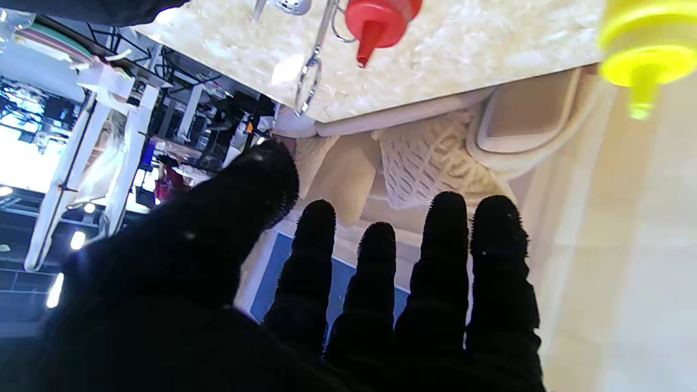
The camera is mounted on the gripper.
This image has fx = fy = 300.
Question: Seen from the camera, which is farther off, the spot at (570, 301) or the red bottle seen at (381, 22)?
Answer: the spot at (570, 301)

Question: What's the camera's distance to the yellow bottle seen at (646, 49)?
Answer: about 14 cm

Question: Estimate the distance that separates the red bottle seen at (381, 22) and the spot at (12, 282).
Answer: about 513 cm

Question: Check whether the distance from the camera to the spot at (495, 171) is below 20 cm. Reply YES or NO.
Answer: NO

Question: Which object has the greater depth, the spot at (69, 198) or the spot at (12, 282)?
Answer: the spot at (12, 282)

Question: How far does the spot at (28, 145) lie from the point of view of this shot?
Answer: about 441 cm

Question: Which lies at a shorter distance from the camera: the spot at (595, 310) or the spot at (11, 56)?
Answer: the spot at (595, 310)

